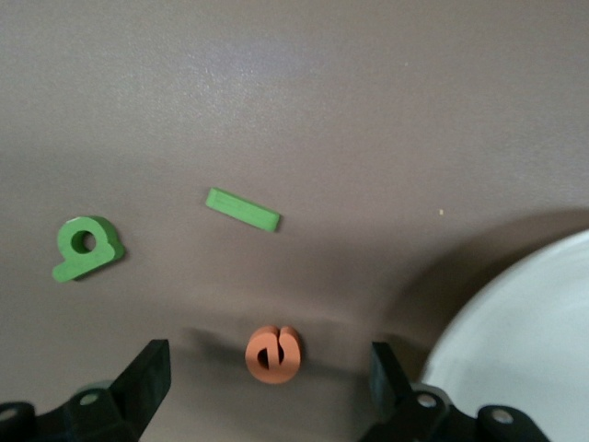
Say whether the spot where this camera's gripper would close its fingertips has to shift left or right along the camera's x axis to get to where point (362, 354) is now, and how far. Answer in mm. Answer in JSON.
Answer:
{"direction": "right", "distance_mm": 42}

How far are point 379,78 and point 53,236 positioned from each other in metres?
0.166

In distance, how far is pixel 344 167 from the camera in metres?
0.157

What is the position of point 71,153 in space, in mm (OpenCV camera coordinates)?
(-103, -32, 162)

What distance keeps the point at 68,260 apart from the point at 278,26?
13.9cm

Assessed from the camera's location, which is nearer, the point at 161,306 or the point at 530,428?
the point at 530,428

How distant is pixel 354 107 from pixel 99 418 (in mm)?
143

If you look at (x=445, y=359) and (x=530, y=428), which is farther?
(x=445, y=359)

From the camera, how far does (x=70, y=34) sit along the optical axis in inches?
6.11

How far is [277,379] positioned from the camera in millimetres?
164

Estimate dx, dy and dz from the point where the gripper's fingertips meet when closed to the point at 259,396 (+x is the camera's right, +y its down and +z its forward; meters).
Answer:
(-0.008, 0.025, 0.009)

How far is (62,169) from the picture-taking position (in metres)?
0.163

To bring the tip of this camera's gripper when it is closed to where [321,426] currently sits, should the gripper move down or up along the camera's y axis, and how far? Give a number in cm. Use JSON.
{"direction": "down", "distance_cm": 4.1}

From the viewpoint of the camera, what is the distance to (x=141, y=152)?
0.160 meters

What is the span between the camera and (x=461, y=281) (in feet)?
0.526

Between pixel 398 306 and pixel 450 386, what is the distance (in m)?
0.041

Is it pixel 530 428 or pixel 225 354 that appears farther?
pixel 225 354

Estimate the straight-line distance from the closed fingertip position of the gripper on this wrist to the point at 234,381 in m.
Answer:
0.028

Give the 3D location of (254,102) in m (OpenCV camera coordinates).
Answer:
(-0.019, -0.052, 0.155)

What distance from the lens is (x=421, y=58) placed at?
0.492ft

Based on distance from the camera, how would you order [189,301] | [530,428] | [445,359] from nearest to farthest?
[530,428] < [445,359] < [189,301]

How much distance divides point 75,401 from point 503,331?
16.5 cm

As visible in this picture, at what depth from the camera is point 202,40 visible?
0.153m

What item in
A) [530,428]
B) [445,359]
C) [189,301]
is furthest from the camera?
[189,301]

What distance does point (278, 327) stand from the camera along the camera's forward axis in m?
0.168

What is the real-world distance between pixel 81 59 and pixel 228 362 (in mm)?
154

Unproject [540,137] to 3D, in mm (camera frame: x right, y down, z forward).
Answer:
(105, -36, 152)
